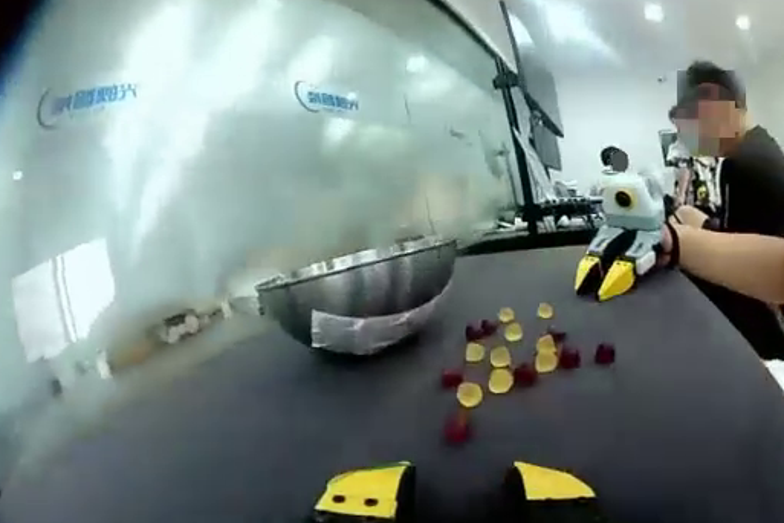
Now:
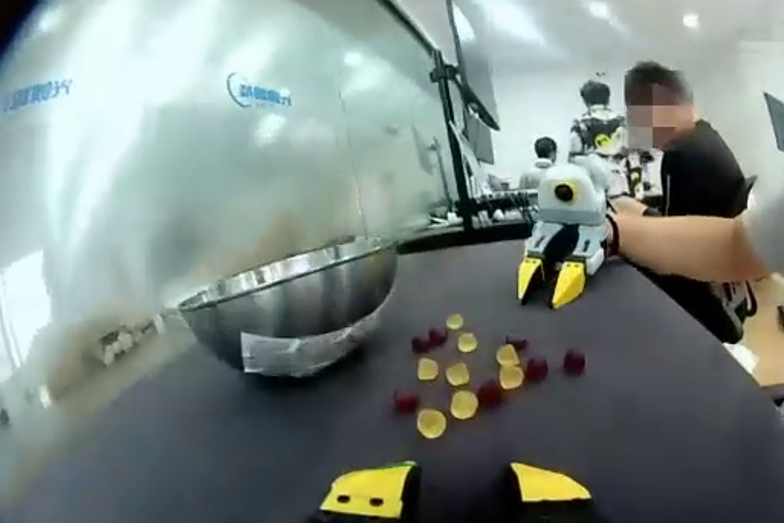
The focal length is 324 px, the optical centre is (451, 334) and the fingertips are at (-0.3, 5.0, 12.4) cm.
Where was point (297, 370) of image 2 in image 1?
[359, 347]
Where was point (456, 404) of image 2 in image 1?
[494, 381]
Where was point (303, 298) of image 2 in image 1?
[369, 283]
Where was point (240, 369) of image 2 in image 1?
[308, 344]
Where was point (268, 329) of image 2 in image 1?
[336, 308]
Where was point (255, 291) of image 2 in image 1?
[326, 275]
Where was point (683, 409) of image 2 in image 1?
[701, 400]
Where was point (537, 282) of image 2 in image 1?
[593, 276]
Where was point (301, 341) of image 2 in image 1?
[365, 321]
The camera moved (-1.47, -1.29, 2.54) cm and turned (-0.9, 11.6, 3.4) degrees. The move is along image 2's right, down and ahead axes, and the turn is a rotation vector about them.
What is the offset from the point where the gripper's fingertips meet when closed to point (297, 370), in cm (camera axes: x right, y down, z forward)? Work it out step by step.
Match in image 1: (359, 347)
Lens distortion: too large to triangulate
Depth by eye ≈ 21.6 cm
Right of the camera ≈ -11.2 cm
Down from the camera ≈ 2.6 cm
From the fingertips = (right, down, depth) - fingertips = (-11.2, 2.6, 21.6) - (-0.3, 5.0, 12.4) = (-10.9, -2.4, 9.2) cm
Is that point where the fingertips would close? no
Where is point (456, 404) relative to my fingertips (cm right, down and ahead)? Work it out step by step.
Match in image 1: (494, 381)
Lens distortion: small
With the camera's turn undone = (494, 381) rotated by (0.9, -11.6, -3.4) degrees = (431, 375)
Parallax in y = 375 - 404 = -29 px
Pixels from centre = 375 - 334 = 41 px
Depth = (focal length * move down - pixels from centre * move ahead) / parallax = (324 * (-1.29) - 41 * 2.54) / (-29) = (-417.96 - 104.14) / (-29) = -522.1 / (-29) = 18.0 cm
Right of the camera = (x - centre x) * depth / focal length = (456 - 451) * 18.0 / 324 = 0.3 cm
Down from the camera = (y - centre y) * depth / focal length = (404 - 334) * 18.0 / 324 = 3.9 cm
From the fingertips = (right, down, depth) - fingertips = (0.3, 3.9, 18.0) - (-0.3, 5.0, 12.4) = (0.6, -1.1, 5.6) cm
Is that point where the fingertips would close? no
